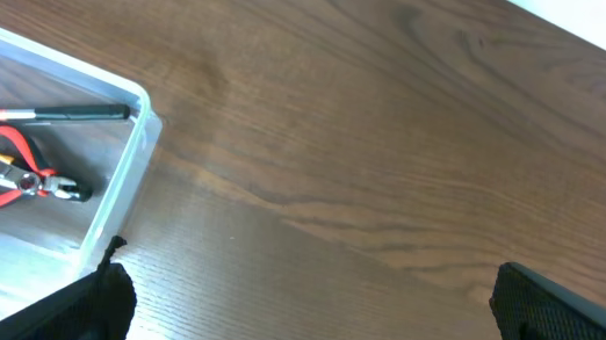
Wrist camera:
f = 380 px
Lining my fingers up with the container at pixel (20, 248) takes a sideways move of eleven inches left.
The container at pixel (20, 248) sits fourteen inches from the camera.
